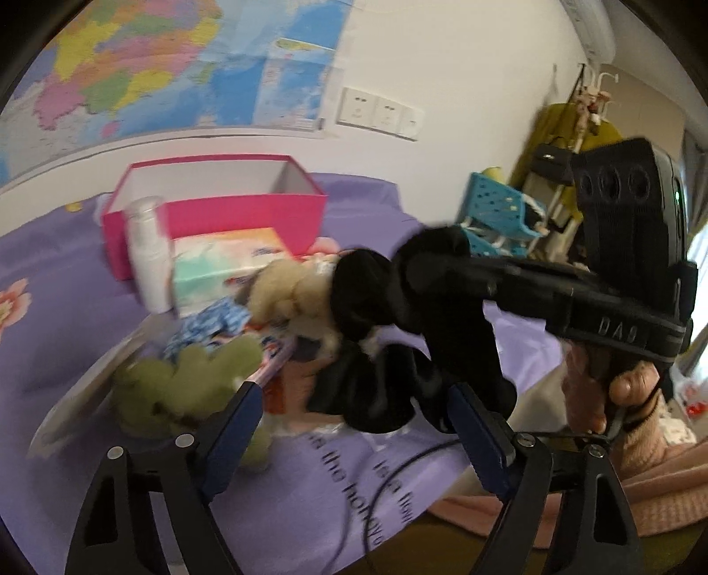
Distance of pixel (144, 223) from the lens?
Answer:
around 18.2 centimeters
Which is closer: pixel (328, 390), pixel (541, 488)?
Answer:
pixel (541, 488)
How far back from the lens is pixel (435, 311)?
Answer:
around 12.1 centimeters
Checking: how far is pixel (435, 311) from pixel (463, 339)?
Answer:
around 1.9 centimeters
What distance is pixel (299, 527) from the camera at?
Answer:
around 13.9 centimeters
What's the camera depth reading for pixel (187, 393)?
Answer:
around 13.0 centimeters
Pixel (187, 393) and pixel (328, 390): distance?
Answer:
around 8.3 centimeters
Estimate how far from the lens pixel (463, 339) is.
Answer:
around 12.0 centimeters
